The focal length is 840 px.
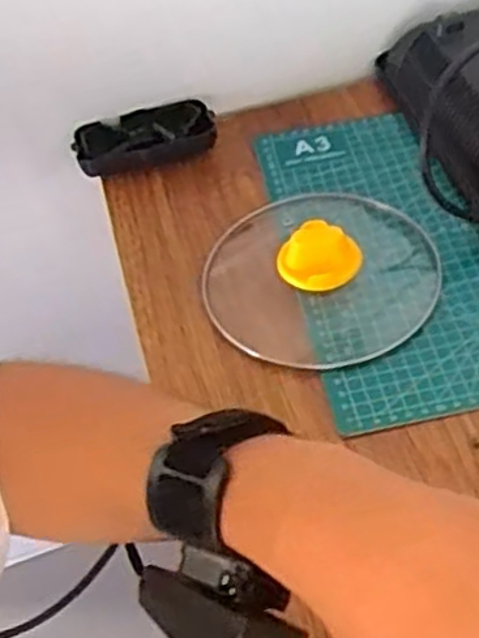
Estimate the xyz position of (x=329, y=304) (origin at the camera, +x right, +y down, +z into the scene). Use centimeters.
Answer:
(6.0, -1.0, 55.9)

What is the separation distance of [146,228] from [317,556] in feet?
1.42

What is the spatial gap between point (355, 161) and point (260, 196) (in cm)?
8.1

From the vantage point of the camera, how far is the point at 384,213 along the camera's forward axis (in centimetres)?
61.1

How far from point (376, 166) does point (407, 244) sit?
0.290ft

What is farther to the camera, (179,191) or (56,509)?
(179,191)

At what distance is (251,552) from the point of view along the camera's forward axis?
0.28m

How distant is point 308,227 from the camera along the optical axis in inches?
22.21

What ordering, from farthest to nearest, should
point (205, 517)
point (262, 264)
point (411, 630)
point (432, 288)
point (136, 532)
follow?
point (262, 264) → point (432, 288) → point (136, 532) → point (205, 517) → point (411, 630)

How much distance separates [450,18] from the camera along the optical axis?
65.8cm

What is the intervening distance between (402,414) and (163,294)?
199mm

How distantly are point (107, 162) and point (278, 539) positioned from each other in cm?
46.8

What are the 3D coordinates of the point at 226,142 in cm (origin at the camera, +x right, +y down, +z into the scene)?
(-1.1, -15.0, 71.5)

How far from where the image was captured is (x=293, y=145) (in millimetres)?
681

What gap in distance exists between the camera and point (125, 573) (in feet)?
3.87

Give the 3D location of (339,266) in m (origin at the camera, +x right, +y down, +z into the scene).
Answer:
(0.067, -0.035, 0.556)

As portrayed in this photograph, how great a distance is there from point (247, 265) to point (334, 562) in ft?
1.25

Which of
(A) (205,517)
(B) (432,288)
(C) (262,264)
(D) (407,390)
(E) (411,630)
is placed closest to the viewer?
(E) (411,630)

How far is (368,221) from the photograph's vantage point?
611 mm

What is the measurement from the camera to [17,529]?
395 mm

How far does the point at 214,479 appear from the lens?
293mm

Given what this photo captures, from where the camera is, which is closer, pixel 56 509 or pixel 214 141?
pixel 56 509

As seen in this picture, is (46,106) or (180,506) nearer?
(180,506)
